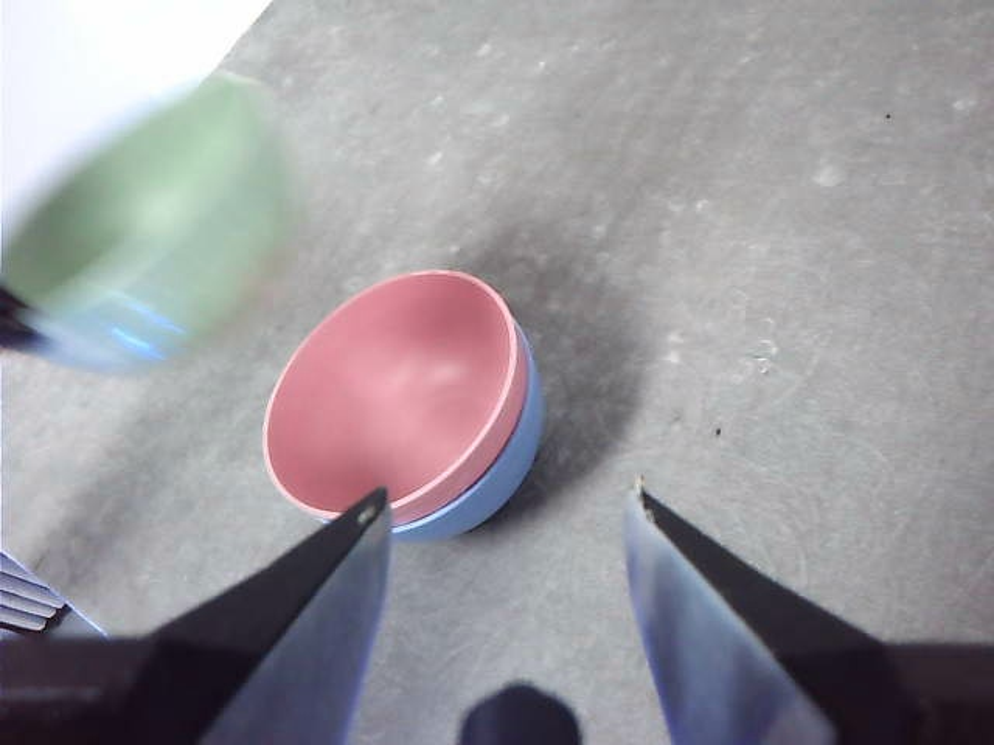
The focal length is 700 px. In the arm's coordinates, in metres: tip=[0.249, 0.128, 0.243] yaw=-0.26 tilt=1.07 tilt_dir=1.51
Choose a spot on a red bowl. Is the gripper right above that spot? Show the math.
Red bowl: at (398, 396)
Spot straight below the gripper: (686, 742)
Error right in the image ≈ -0.140 m
Error up in the image ≈ 0.191 m
Image right, in the arm's axes = (cos(yaw), sin(yaw)) = (cos(-0.26), sin(-0.26)) = (0.966, -0.257)
Image up, in the arm's axes = (-sin(yaw), cos(yaw)) = (0.257, 0.966)
Move = error right × image right + error up × image up = -0.140 × (0.966, -0.257) + 0.191 × (0.257, 0.966) = (-0.086, 0.220) m
Goal = tip + move = (0.249, 0.128) + (-0.086, 0.220) = (0.163, 0.348) m
Distance to move = √((-0.086)² + 0.220²) = 0.236 m
Lined up (within 0.02 m)? 0.236 ≥ 0.02, so no
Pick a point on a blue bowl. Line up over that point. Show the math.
Blue bowl: at (485, 497)
Spot straight below the gripper: (686, 742)
Error right in the image ≈ -0.072 m
Error up in the image ≈ 0.099 m
Image right, in the arm's axes = (cos(yaw), sin(yaw)) = (cos(-0.26), sin(-0.26)) = (0.966, -0.257)
Image up, in the arm's axes = (-sin(yaw), cos(yaw)) = (0.257, 0.966)
Move = error right × image right + error up × image up = -0.072 × (0.966, -0.257) + 0.099 × (0.257, 0.966) = (-0.044, 0.114) m
Goal = tip + move = (0.249, 0.128) + (-0.044, 0.114) = (0.205, 0.242) m
Distance to move = √((-0.044)² + 0.114²) = 0.122 m
Lined up already (within 0.02 m)? 0.122 ≥ 0.02, so no
